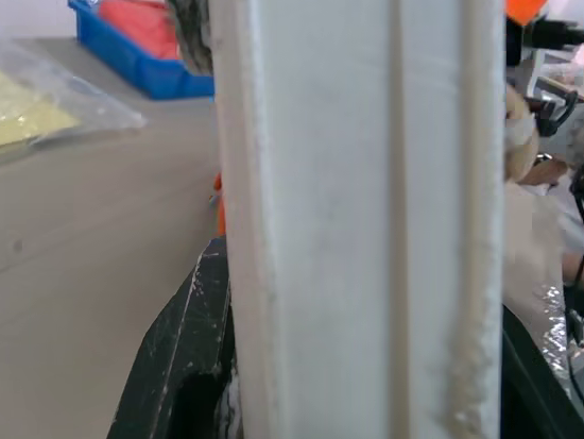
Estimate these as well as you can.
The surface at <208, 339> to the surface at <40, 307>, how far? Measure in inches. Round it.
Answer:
10
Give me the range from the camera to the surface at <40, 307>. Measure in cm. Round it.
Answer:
27
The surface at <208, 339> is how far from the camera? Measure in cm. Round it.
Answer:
6
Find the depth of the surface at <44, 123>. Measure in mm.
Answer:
444
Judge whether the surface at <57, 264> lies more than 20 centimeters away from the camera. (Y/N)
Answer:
Y
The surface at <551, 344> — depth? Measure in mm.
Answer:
404
